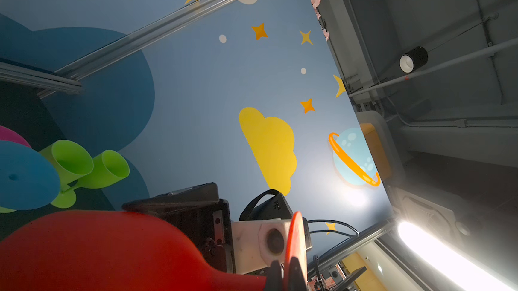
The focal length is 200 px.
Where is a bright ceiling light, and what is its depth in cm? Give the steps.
Position in the image: (487, 289)
Endpoints: (460, 287), (475, 264)
Apparent span = √((475 - 460)² + (287 - 264)²) = 27 px
Physical span ≈ 7.2 cm
Distance from the camera = focal length · physical span / apparent span = 200 · 7.2 / 27 = 53.3 cm
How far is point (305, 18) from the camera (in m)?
0.74
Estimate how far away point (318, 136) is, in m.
0.81
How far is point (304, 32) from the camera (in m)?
0.74
